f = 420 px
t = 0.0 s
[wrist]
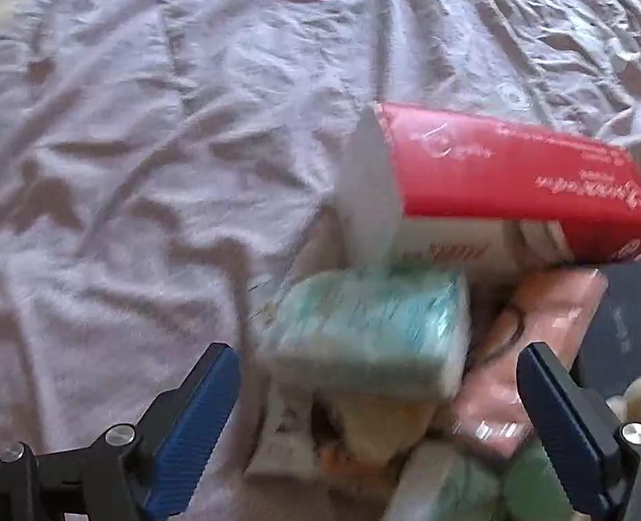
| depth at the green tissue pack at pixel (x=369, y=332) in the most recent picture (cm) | 15 |
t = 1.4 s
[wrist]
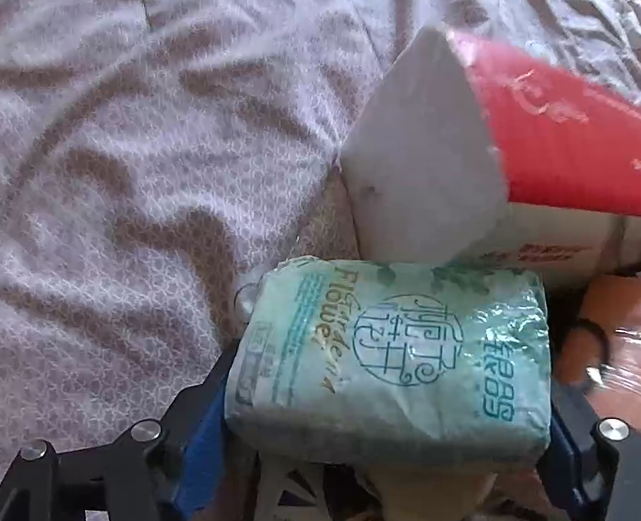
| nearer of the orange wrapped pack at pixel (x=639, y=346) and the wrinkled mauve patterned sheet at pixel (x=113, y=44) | orange wrapped pack |
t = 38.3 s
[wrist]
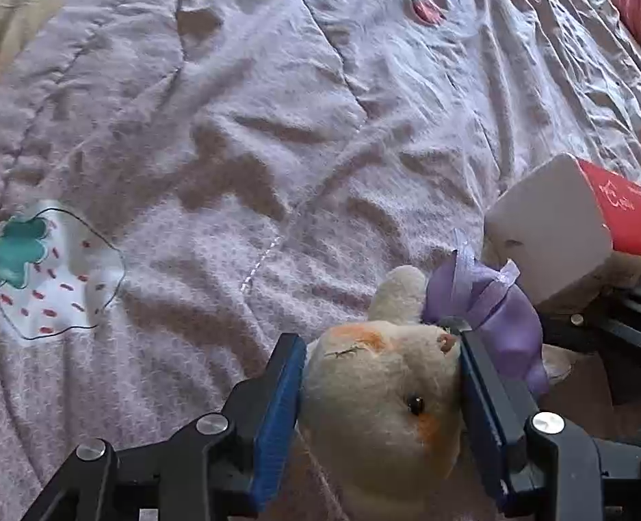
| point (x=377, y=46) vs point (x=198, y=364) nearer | point (x=198, y=364) |
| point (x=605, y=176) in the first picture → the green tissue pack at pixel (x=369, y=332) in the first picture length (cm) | 16 |
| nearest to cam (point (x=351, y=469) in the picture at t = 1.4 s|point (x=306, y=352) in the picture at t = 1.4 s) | point (x=306, y=352) in the picture at t = 1.4 s |
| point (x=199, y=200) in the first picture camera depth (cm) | 22 |
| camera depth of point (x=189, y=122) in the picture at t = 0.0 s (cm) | 23 |
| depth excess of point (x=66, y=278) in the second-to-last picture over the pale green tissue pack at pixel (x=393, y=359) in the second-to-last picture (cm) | 3 |
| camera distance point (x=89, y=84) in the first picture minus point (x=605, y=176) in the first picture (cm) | 4 |
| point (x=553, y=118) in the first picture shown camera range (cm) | 32 |
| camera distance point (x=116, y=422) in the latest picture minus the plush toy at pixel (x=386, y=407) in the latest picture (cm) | 3 |
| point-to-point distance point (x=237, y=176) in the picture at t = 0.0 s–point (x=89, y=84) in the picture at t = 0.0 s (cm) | 13 |
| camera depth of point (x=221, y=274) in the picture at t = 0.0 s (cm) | 20 |
